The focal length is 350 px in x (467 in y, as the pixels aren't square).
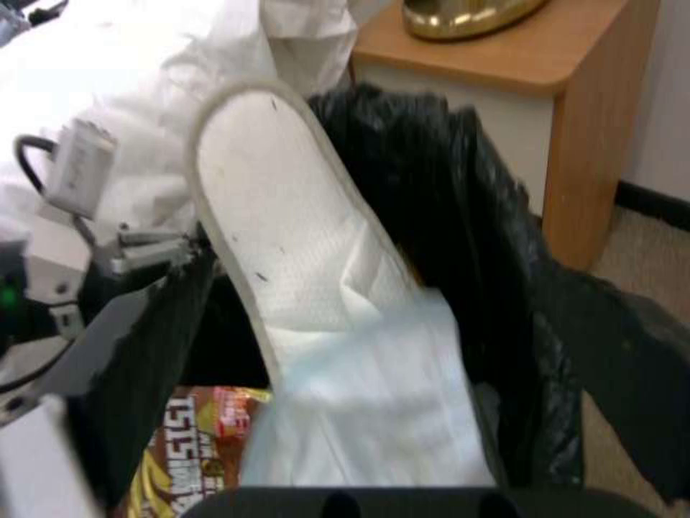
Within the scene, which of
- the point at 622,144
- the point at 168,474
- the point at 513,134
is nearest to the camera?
the point at 168,474

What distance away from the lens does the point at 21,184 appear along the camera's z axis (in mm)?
457

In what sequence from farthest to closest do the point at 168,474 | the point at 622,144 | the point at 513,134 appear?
the point at 622,144, the point at 513,134, the point at 168,474

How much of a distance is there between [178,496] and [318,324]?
112 millimetres

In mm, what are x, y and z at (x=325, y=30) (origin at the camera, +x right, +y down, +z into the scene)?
(-31, -281, 569)

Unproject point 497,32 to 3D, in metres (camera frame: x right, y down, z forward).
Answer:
(0.215, -0.240, 0.489)

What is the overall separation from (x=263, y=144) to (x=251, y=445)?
14.3 centimetres

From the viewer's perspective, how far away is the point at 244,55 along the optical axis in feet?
1.679

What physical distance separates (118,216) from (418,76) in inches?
18.98

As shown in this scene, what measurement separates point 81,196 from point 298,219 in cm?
14.2

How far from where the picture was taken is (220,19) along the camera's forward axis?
50.4 centimetres

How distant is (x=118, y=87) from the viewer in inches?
20.47

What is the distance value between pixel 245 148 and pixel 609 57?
19.23 inches

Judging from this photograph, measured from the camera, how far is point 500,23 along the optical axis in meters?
0.481

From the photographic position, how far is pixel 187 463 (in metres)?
0.209

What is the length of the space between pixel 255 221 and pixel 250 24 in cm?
36.4

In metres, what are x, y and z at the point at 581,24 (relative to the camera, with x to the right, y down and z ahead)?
(0.301, -0.223, 0.438)

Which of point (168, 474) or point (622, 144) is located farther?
point (622, 144)

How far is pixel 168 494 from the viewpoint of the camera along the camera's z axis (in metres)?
0.204

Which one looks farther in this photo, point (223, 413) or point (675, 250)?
point (675, 250)

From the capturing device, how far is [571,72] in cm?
39.3

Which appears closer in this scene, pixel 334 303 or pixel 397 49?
pixel 334 303

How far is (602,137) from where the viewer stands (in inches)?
20.67
